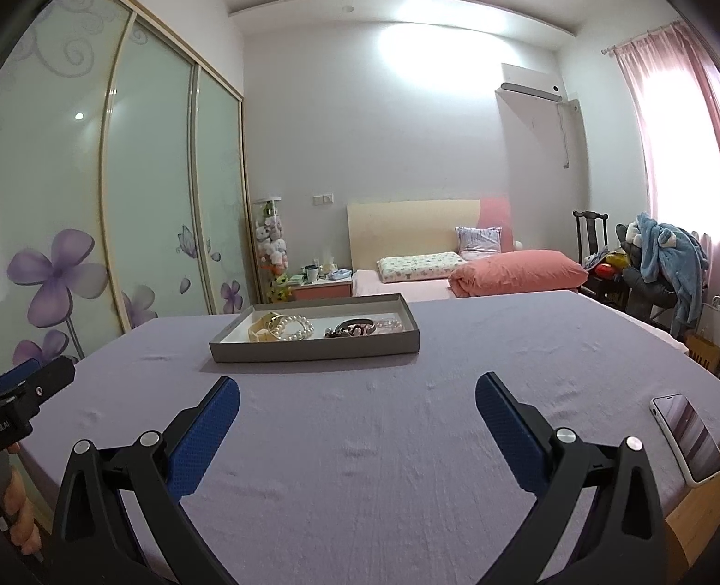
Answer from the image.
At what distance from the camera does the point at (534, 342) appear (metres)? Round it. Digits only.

0.4

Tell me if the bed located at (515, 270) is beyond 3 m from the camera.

No

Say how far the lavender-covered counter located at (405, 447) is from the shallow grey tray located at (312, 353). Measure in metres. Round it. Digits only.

0.2

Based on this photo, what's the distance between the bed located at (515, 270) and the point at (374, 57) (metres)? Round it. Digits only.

2.3

